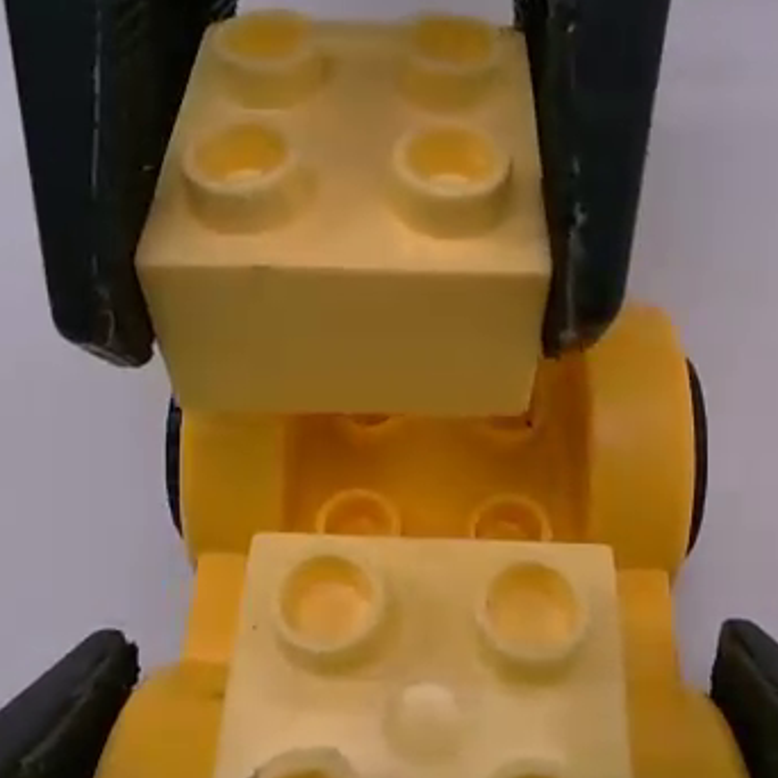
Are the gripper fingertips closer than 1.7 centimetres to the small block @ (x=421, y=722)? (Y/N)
N
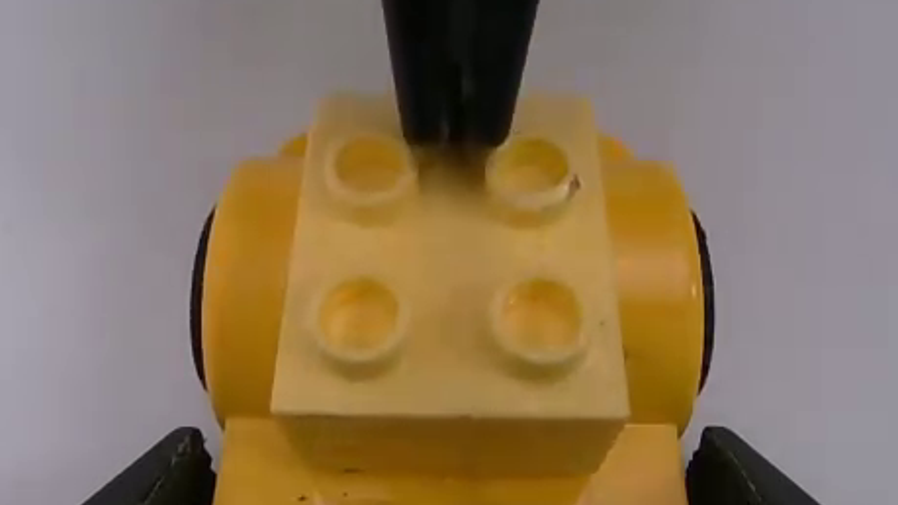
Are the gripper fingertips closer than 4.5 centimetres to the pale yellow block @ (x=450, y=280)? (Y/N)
Y
